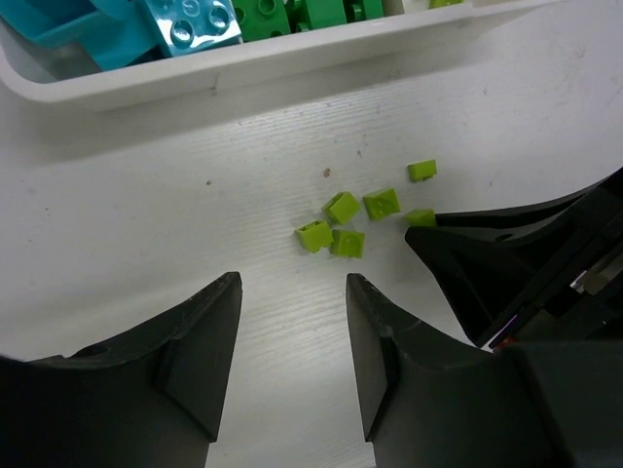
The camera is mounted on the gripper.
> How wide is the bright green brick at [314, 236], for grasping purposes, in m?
approx. 0.019 m
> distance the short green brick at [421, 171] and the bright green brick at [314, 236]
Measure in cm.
approx. 8.5 cm
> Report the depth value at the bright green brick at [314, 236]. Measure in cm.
approx. 21.9 cm
